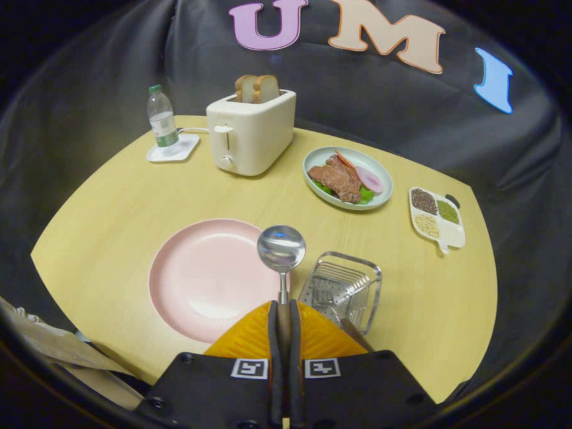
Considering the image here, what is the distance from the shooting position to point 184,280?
0.278 metres

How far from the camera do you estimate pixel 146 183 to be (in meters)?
0.417

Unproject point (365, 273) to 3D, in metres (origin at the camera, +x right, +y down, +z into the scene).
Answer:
(0.128, 0.108, 0.302)

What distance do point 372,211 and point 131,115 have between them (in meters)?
1.063

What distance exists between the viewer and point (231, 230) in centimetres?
33.5

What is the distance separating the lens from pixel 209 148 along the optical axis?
1.687 ft

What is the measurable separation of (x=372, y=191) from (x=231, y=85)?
2.197ft

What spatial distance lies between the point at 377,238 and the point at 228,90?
0.765m

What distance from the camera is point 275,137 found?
0.416 metres

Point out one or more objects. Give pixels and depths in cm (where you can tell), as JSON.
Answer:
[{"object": "wire cutlery holder", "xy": [344, 288]}, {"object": "white toaster", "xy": [250, 134], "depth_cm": 34.5}, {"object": "pink plate", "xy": [206, 277], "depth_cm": 28.8}, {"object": "water bottle", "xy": [162, 119]}, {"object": "wooden table", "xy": [116, 207], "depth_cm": 36.6}, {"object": "metal spoon", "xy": [281, 249], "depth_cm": 19.3}]

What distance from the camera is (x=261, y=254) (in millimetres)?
191

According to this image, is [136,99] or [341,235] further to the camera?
[136,99]

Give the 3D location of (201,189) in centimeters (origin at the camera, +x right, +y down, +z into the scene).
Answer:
(-17.8, -6.2, 41.2)

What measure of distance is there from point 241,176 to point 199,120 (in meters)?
0.425

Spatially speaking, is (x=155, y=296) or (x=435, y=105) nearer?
(x=155, y=296)

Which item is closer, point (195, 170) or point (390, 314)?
point (390, 314)

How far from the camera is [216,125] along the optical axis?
1.130ft

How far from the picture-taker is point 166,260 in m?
0.285
